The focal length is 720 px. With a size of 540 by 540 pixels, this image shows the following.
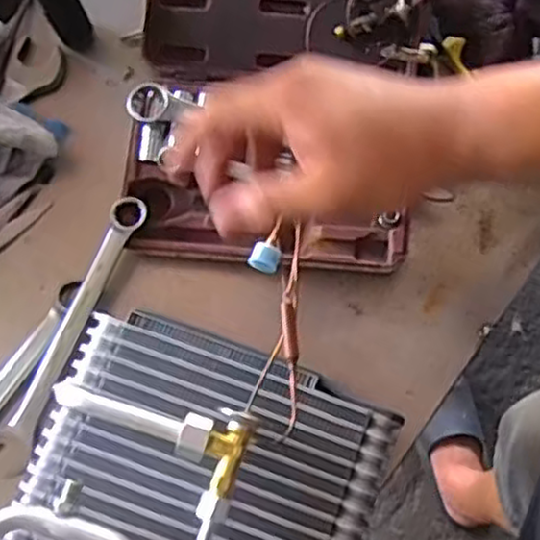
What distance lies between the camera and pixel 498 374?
4.375 ft

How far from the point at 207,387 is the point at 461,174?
23.8 centimetres

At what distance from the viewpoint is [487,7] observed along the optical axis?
0.609 meters

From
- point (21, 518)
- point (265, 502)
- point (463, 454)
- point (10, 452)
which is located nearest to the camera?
point (21, 518)

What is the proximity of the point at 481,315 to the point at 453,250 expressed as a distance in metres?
0.059

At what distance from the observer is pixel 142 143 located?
59.0 cm

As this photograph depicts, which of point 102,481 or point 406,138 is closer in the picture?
point 406,138

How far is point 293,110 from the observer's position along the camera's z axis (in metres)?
0.347

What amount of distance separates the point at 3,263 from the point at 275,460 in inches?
11.31

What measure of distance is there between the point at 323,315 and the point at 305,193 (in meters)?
0.255

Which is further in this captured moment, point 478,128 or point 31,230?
point 31,230

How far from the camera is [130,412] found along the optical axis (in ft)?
1.504

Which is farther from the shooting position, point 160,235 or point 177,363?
point 160,235

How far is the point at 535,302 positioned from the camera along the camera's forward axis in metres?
1.345

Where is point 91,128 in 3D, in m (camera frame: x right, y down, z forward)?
(-0.153, -0.123, 0.623)

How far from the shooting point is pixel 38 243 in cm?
60.9

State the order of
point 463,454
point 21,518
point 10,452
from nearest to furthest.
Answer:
point 21,518
point 10,452
point 463,454

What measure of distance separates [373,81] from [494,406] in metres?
1.102

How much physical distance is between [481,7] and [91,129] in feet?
1.170

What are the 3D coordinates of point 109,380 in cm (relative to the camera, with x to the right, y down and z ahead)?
(-10.9, 7.5, 50.0)

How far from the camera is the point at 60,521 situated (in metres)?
0.440

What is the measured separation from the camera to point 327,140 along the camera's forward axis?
1.113ft

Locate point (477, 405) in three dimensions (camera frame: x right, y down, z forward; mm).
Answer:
(385, 250, 1317)
